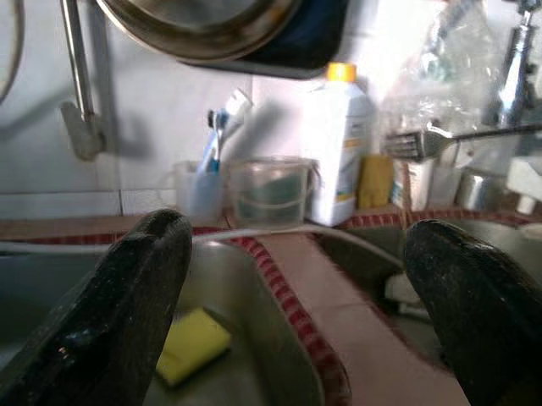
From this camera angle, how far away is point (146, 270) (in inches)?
2.76

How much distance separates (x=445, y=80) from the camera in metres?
0.497

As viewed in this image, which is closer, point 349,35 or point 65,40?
point 65,40

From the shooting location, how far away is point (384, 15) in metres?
0.531

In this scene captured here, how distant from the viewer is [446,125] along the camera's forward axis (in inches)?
20.12

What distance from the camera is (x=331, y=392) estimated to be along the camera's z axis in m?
0.245

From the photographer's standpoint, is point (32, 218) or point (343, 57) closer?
point (32, 218)

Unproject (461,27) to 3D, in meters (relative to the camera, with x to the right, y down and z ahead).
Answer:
(0.254, -0.234, 0.458)

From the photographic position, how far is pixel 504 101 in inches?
16.16

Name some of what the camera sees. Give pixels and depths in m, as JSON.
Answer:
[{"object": "yellow sponge", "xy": [192, 342], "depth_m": 0.445}]

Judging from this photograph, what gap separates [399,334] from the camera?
0.986 feet

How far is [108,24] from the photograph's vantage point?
41.9cm

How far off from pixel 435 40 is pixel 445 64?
42 mm

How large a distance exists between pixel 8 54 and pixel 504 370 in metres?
0.524

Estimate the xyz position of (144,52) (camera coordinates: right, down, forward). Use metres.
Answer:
(-0.167, -0.193, 0.443)

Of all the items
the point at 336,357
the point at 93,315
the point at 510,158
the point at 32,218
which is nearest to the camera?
the point at 93,315

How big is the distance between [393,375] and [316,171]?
29.8 centimetres

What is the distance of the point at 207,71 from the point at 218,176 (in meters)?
0.148
